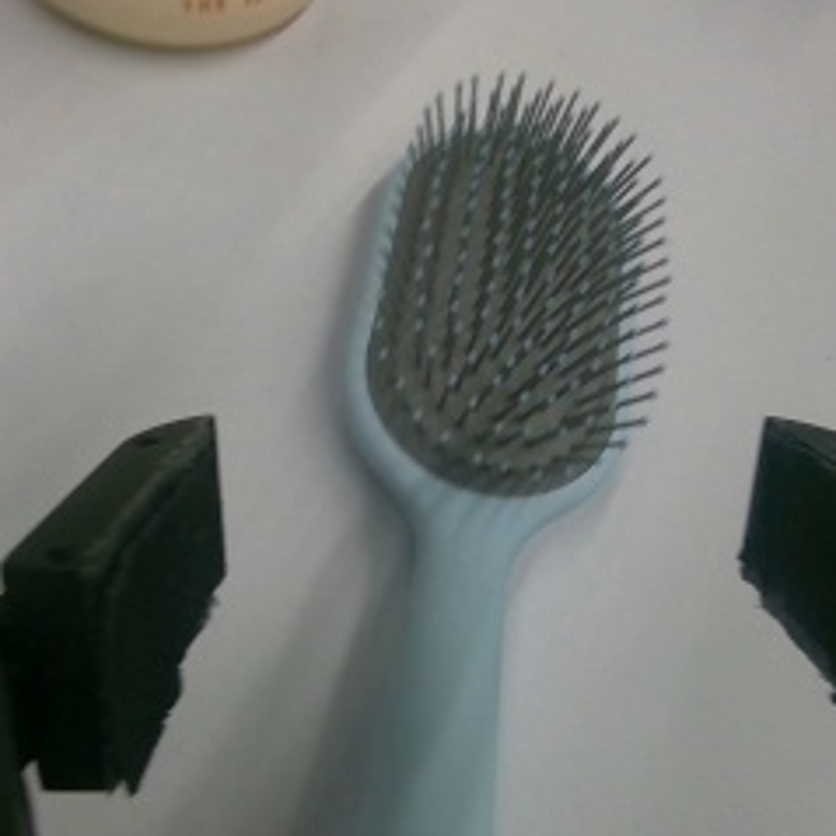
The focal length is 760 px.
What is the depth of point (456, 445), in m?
0.168
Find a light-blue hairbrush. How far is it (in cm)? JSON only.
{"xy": [505, 355], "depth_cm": 17.5}
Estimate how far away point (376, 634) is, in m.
0.166
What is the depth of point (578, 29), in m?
0.267
